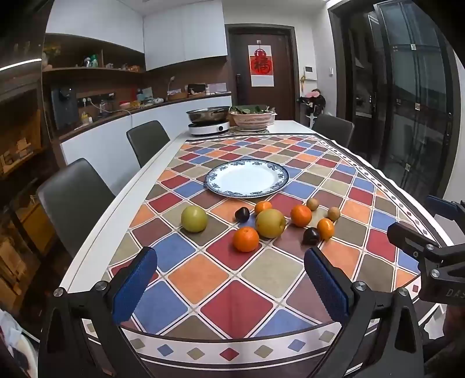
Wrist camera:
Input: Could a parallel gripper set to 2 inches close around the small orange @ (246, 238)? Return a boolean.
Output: True
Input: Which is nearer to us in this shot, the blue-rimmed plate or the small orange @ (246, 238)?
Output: Should be the small orange.
